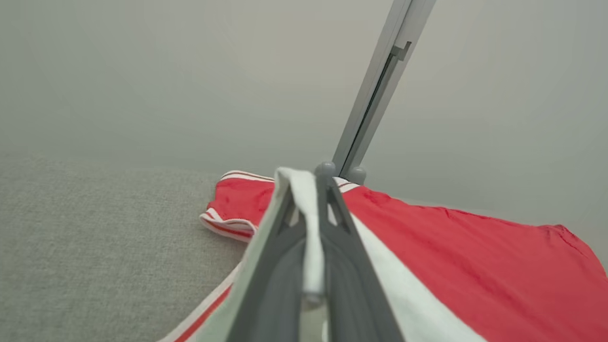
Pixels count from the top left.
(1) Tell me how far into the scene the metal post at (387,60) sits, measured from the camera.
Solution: Approx. 55.8 cm.
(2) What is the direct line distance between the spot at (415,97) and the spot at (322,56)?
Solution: Approx. 19.9 cm.
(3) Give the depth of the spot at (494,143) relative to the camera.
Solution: Approx. 68.3 cm.
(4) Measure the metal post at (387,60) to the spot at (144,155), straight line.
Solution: Approx. 46.7 cm.
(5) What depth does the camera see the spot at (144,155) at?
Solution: Approx. 59.0 cm.
